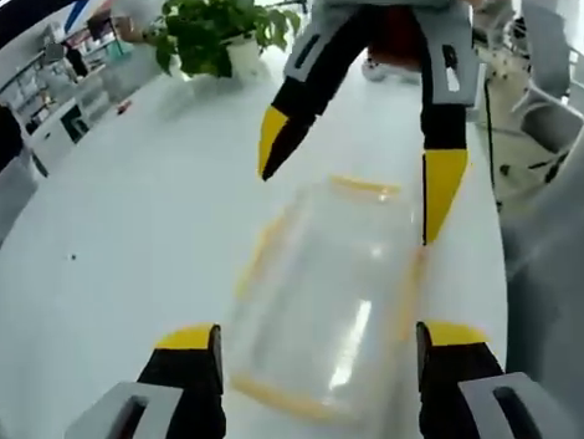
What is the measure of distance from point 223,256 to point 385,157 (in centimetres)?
24.3

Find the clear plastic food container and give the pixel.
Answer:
(328, 300)

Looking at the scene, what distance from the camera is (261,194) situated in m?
0.333

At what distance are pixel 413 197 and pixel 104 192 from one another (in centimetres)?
53.9

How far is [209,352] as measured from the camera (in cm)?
8.9

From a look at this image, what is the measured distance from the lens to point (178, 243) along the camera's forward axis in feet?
1.013

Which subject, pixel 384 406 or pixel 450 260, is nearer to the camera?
pixel 384 406

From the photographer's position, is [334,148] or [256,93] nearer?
[334,148]

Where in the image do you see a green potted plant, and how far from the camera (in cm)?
(219,29), 47.0 cm

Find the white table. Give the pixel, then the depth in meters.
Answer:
(126, 240), 0.332 meters

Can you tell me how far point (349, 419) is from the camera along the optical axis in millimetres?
161

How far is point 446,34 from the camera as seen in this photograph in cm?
9.0

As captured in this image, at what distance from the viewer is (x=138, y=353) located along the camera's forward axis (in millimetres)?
223

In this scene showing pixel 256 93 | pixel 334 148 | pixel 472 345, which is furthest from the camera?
pixel 256 93

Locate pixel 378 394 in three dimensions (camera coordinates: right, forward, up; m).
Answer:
(0.064, 0.169, -0.142)

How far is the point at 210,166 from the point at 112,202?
210mm

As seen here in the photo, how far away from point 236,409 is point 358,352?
4.61 inches

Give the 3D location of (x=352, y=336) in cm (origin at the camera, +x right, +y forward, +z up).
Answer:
(4.9, 20.6, -10.0)

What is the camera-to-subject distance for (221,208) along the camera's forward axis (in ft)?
1.087

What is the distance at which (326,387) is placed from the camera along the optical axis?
182 millimetres
